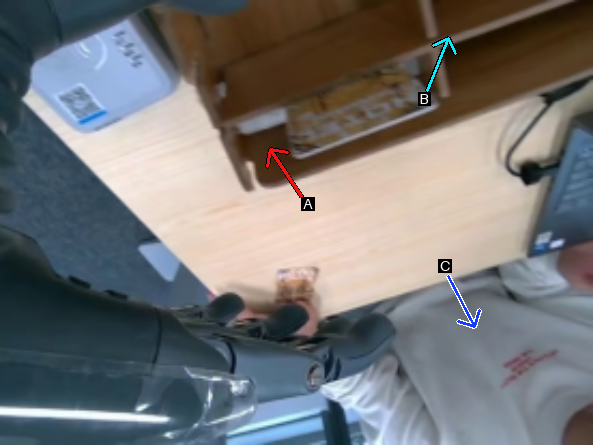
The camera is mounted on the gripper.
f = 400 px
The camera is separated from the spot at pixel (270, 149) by 20.6 centimetres.
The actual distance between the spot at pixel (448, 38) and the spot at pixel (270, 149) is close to 9.5 centimetres.
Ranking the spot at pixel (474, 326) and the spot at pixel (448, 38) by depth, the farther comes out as the spot at pixel (474, 326).
